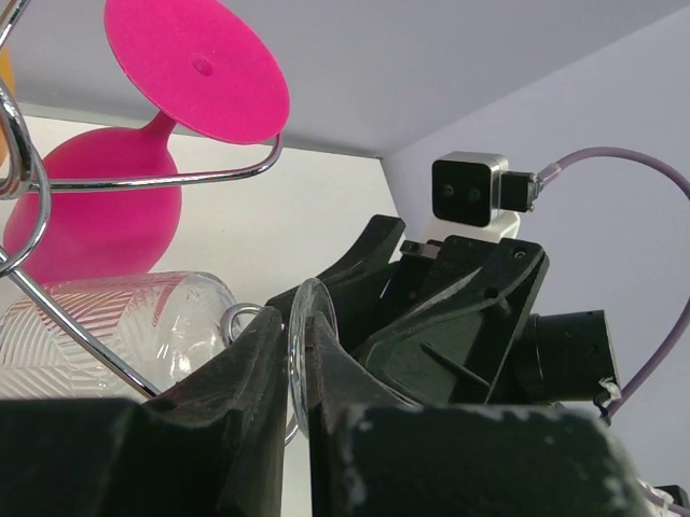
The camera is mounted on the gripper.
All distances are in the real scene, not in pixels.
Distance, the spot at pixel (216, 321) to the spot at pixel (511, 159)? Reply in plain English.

I'd say 879 millimeters.

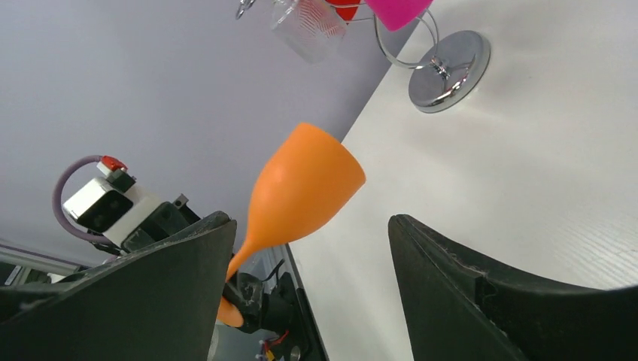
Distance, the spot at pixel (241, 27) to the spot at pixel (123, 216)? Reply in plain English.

I'd say 504 millimeters.

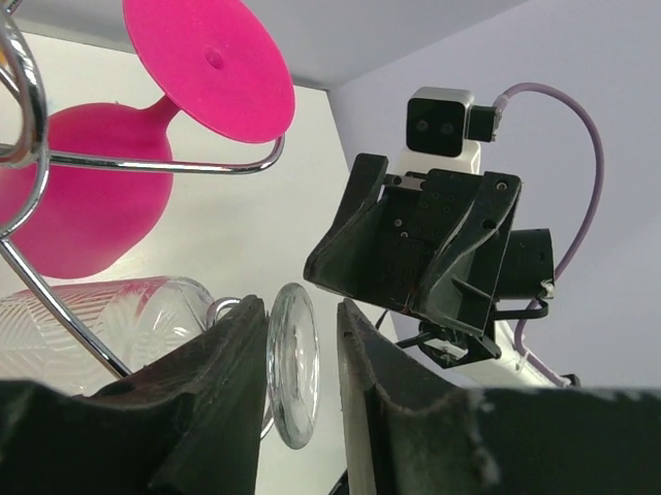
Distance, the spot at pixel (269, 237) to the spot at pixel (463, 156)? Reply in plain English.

I'd say 455 millimeters.

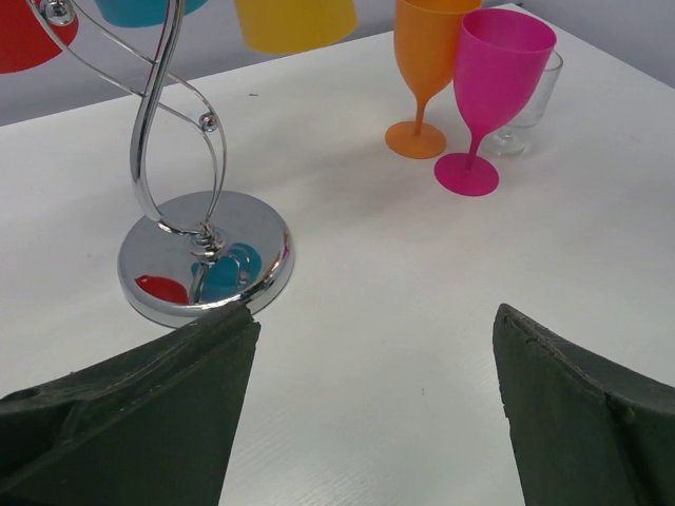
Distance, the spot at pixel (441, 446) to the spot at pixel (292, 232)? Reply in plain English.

I'd say 237 millimeters.

